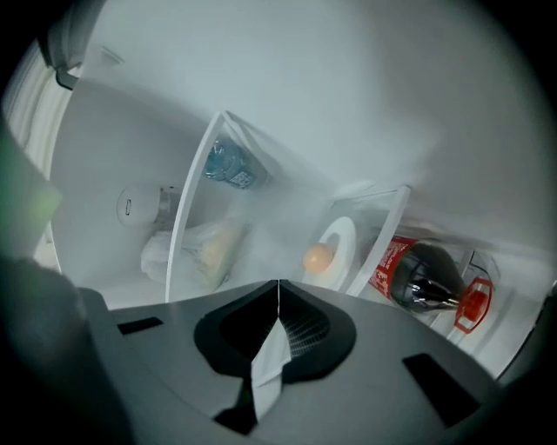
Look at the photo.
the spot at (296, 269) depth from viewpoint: 40 cm
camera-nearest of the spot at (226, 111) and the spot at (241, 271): the spot at (226, 111)
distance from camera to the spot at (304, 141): 12 cm
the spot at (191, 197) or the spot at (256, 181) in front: the spot at (191, 197)
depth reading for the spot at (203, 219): 41 cm
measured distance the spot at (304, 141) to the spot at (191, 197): 13 cm
